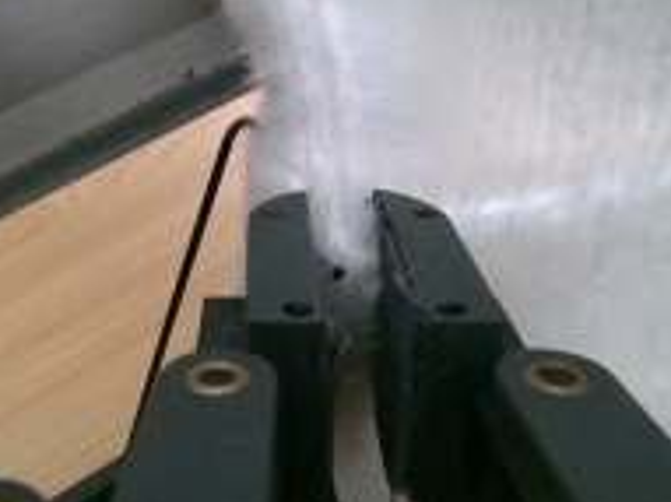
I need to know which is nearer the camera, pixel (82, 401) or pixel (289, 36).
pixel (289, 36)
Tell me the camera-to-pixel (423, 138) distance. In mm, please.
117 millimetres
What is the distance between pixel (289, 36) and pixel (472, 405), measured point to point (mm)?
54 millimetres
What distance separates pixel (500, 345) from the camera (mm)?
77 millimetres
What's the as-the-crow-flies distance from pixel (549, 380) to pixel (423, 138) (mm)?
55 millimetres
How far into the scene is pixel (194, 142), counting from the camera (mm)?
502 millimetres
